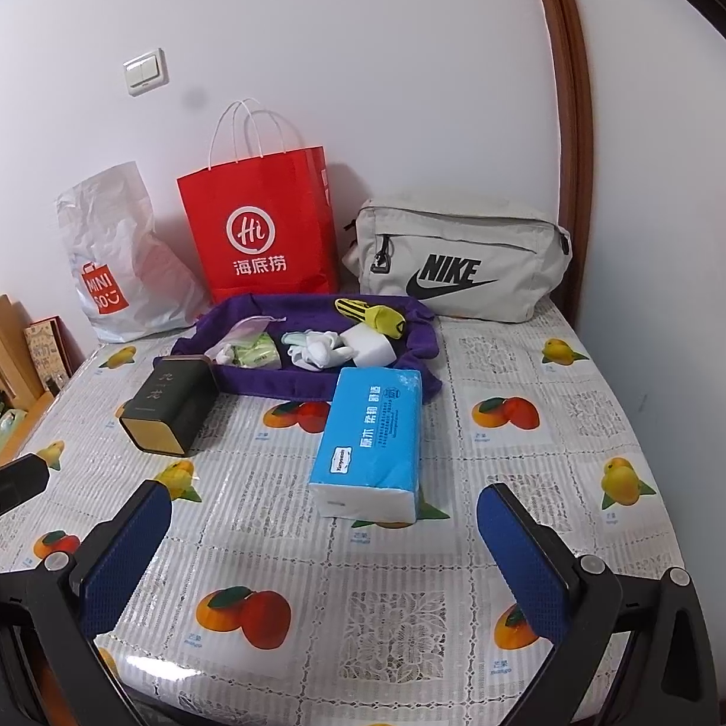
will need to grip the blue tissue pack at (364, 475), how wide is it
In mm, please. 86 millimeters
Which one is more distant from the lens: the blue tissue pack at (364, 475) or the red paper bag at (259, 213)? The red paper bag
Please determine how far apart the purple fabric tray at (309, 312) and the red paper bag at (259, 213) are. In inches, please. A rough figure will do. 7 inches
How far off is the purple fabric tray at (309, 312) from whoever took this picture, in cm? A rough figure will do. 60 centimeters
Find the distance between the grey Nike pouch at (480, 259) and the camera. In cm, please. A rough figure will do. 50 centimeters
